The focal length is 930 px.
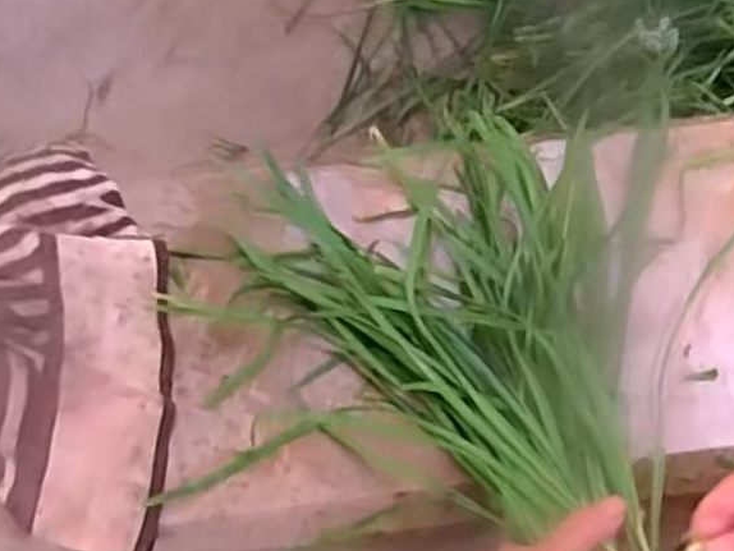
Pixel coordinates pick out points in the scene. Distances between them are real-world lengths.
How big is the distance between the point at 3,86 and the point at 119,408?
0.733m

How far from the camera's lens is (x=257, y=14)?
116.8 cm

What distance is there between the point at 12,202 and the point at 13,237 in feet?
0.184

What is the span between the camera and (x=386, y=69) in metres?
1.098

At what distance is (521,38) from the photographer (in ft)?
3.434

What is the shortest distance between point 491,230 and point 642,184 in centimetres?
10.5

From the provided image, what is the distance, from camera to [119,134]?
44.09 inches

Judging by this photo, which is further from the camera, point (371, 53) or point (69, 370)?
point (371, 53)

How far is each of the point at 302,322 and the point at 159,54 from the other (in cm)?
69.7

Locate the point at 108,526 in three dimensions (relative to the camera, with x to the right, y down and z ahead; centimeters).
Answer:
(-14.1, 14.0, 53.9)

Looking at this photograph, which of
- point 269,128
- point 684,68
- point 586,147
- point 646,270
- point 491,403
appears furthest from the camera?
point 269,128

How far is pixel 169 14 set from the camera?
1.207 metres

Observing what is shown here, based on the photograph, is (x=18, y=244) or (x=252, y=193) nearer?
(x=18, y=244)

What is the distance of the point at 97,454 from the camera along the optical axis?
0.553 m

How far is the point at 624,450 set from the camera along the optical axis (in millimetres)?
473

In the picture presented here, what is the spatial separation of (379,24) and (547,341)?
0.690 meters

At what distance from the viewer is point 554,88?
0.984 meters

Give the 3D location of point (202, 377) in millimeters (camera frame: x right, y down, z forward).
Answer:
(-97, 64, 589)

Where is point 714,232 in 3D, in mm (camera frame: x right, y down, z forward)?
(218, -28, 566)

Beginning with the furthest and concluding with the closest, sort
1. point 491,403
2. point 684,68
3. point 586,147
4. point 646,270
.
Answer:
point 684,68 > point 586,147 > point 646,270 > point 491,403

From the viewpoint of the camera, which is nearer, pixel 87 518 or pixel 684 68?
pixel 87 518

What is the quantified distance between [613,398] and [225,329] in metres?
0.245

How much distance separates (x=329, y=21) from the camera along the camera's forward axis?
114.3 cm
